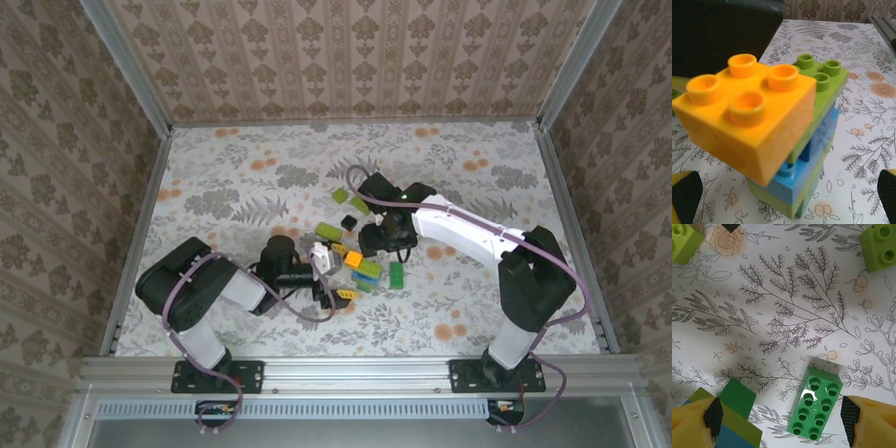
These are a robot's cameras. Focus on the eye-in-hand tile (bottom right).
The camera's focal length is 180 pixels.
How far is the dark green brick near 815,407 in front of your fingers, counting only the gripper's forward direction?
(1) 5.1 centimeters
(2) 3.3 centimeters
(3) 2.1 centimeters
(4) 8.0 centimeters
(1)
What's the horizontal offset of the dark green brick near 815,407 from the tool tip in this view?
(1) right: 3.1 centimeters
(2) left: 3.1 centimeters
(1)
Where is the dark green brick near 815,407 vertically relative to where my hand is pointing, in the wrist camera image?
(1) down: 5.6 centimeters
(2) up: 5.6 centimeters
(1)
